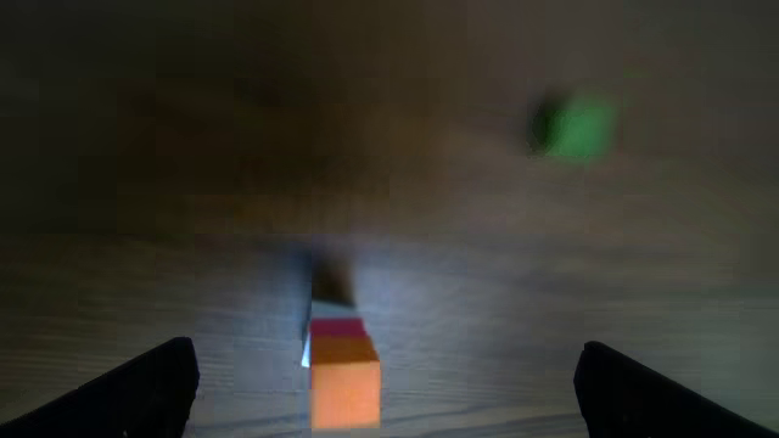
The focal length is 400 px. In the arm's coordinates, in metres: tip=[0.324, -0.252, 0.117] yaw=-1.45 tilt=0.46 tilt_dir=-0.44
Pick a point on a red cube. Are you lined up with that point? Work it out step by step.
Red cube: at (338, 327)
Spot straight below the gripper: (339, 266)
Error right in the image ≈ -0.003 m
Error up in the image ≈ -0.020 m
Image right, in the arm's axes = (cos(yaw), sin(yaw)) = (cos(-1.45), sin(-1.45)) = (0.121, -0.993)
Image up, in the arm's axes = (-sin(yaw), cos(yaw)) = (0.993, 0.121)
Move = error right × image right + error up × image up = -0.003 × (0.121, -0.993) + (-0.020) × (0.993, 0.121) = (-0.020, 0.001) m
New position = tip + move = (0.324, -0.252) + (-0.020, 0.001) = (0.304, -0.251) m
Distance to move = √((-0.020)² + 0.001²) = 0.02002 m
Lined up (within 0.02 m)? 0.02002 ≥ 0.02, so no
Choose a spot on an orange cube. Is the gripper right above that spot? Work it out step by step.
Orange cube: at (345, 380)
Spot straight below the gripper: (339, 266)
Error right in the image ≈ -0.005 m
Error up in the image ≈ -0.025 m
Image right, in the arm's axes = (cos(yaw), sin(yaw)) = (cos(-1.45), sin(-1.45)) = (0.121, -0.993)
Image up, in the arm's axes = (-sin(yaw), cos(yaw)) = (0.993, 0.121)
Move = error right × image right + error up × image up = -0.005 × (0.121, -0.993) + (-0.025) × (0.993, 0.121) = (-0.025, 0.002) m
New position = tip + move = (0.324, -0.252) + (-0.025, 0.002) = (0.299, -0.250) m
Distance to move = √((-0.025)² + 0.002²) = 0.025 m
Lined up (within 0.02 m)? 0.025 ≥ 0.02, so no
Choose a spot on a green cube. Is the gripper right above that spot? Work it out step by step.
Green cube: at (577, 128)
Spot straight below the gripper: (339, 266)
Error right in the image ≈ 0.122 m
Error up in the image ≈ 0.075 m
Image right, in the arm's axes = (cos(yaw), sin(yaw)) = (cos(-1.45), sin(-1.45)) = (0.121, -0.993)
Image up, in the arm's axes = (-sin(yaw), cos(yaw)) = (0.993, 0.121)
Move = error right × image right + error up × image up = 0.122 × (0.121, -0.993) + 0.075 × (0.993, 0.121) = (0.089, -0.112) m
New position = tip + move = (0.324, -0.252) + (0.089, -0.112) = (0.413, -0.364) m
Distance to move = √(0.089² + (-0.112)²) = 0.143 m
Lined up (within 0.02 m)? 0.143 ≥ 0.02, so no
